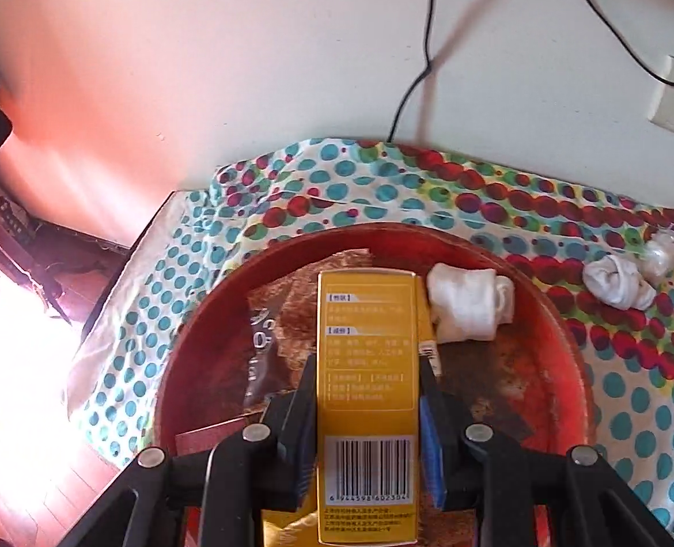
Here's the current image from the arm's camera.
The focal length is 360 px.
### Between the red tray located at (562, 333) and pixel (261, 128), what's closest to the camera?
the red tray located at (562, 333)

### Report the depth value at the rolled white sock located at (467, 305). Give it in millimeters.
It's 244 millimeters away.

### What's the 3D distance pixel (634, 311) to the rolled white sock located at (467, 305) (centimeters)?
It comes to 19.5 centimeters.

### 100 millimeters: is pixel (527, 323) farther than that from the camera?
yes

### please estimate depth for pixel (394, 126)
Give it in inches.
Looks like 16.0 inches.

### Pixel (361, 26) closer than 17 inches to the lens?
yes

